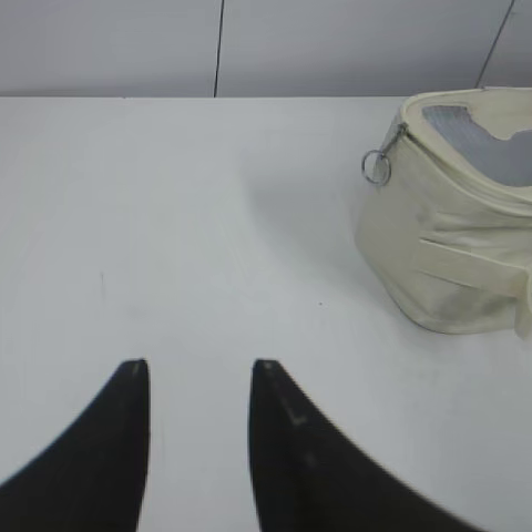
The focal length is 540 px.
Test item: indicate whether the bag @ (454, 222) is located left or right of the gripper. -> Right
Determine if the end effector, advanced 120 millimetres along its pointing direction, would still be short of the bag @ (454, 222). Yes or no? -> Yes
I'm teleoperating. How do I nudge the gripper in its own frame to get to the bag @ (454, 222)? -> 181 millimetres to the right, then 44 millimetres down, then 263 millimetres forward
